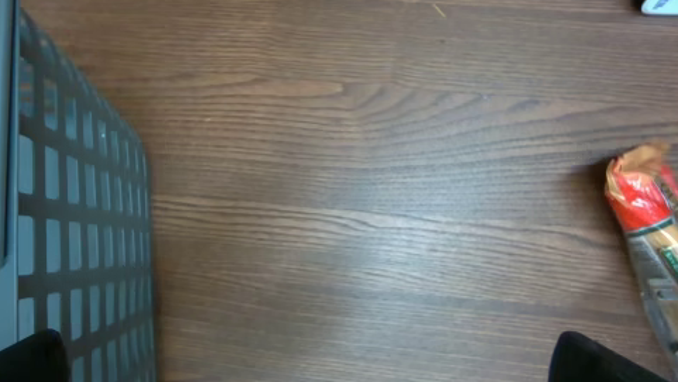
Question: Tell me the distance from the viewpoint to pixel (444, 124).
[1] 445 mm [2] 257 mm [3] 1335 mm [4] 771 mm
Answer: 1

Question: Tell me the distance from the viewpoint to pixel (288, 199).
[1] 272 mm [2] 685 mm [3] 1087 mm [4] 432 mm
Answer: 4

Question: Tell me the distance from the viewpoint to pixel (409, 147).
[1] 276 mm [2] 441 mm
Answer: 2

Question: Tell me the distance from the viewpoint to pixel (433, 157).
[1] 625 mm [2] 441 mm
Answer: 2

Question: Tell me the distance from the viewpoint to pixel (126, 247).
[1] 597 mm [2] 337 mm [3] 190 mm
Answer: 2

